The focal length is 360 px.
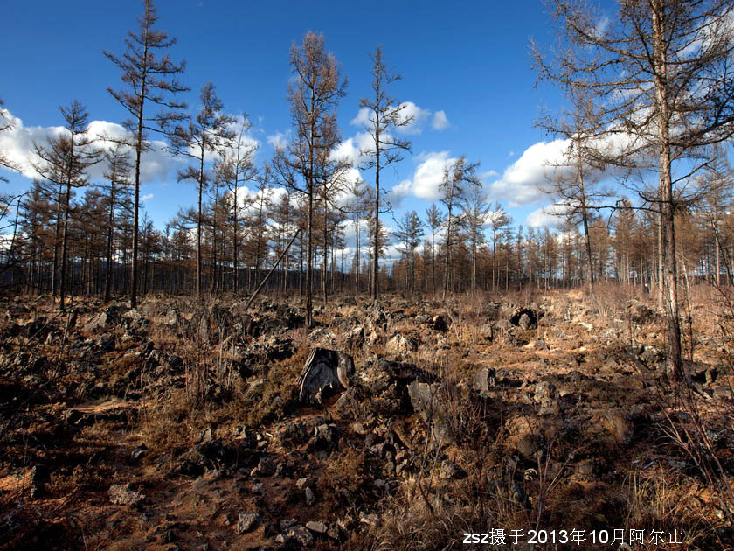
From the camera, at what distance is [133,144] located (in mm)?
15080

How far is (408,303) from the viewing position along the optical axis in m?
19.6

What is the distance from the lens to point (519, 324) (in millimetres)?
12099

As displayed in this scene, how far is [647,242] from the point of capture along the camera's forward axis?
28.4 m

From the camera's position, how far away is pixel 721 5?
5.66 m

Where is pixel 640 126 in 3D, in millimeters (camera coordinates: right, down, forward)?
(5072, -2768, 6470)

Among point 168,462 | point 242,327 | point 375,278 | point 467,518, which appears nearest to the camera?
point 467,518

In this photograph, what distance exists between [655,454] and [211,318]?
881 cm

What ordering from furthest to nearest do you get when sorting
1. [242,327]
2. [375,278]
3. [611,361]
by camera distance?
[375,278] → [242,327] → [611,361]

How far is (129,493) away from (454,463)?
3.72 m

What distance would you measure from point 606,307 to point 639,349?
15.2 feet

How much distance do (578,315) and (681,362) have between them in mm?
7088

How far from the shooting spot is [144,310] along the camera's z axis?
13.9 metres

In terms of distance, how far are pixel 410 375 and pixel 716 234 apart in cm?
499

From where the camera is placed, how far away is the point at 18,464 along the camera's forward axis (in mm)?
4387

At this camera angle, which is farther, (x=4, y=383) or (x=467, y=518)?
(x=4, y=383)

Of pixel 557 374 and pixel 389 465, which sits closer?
pixel 389 465

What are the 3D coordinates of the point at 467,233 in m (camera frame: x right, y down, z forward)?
(9.02, -3.86, 31.97)

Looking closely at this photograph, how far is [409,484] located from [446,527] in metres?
0.82

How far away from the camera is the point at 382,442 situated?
17.4 ft

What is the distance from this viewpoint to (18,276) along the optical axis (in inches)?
118

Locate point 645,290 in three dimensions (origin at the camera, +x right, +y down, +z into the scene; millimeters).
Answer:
(15214, 781, 19708)

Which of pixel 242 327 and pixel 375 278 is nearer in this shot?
pixel 242 327
